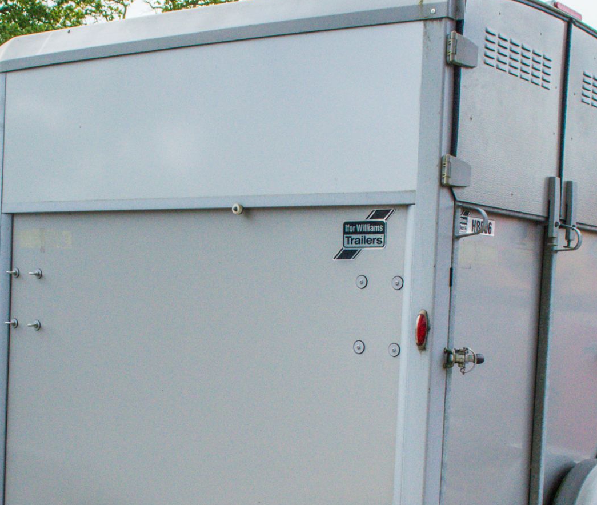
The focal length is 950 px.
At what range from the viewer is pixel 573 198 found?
13.9 ft

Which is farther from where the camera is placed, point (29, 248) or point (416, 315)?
point (29, 248)

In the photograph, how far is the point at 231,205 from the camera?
400cm

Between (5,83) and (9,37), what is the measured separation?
72.8ft

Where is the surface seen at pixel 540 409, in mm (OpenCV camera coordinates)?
(1064, 689, 4149)

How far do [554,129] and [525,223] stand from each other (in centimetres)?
44

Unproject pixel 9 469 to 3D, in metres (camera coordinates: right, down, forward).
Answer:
(-1.48, 1.11, 4.81)

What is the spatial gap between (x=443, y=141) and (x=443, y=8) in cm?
47

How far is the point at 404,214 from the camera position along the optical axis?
3.56 metres

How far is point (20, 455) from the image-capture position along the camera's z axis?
4764 mm

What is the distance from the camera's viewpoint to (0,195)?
4.90 metres

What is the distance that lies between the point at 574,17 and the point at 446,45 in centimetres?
111

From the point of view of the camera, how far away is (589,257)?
180 inches

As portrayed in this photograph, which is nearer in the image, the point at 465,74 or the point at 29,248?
the point at 465,74

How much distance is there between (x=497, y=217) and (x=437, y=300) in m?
0.58

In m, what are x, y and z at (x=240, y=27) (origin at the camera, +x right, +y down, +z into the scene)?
(-0.24, -0.92, 4.02)

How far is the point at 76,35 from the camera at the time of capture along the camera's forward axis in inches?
184

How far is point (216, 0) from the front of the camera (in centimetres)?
3282

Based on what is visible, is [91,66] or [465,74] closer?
[465,74]

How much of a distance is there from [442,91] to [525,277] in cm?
102

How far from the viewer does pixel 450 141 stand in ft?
11.6
